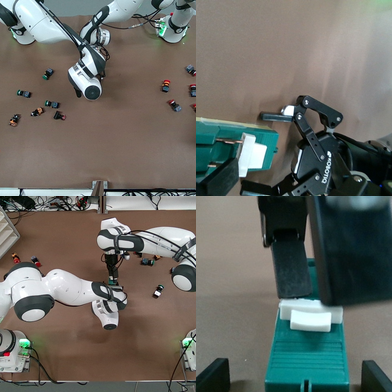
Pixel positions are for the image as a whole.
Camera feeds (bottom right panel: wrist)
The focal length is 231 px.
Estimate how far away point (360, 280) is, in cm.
8.6
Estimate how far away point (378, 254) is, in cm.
8.7
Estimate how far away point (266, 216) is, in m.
0.144
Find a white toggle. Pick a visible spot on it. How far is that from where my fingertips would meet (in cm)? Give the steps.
Where the fingertips would meet: at (297, 371), depth: about 16.4 cm
White toggle: at (310, 315), depth: about 13.3 cm
Forward = object depth - fingertip depth = 13.3 - 16.4 = -3.1 cm
Right of the fingertips: about 1.0 cm
Down from the fingertips: about -4.4 cm
Distance = sqrt(forward^2 + right^2 + down^2) = sqrt((-3.1)^2 + 1.0^2 + (-4.4)^2) = 5.5 cm
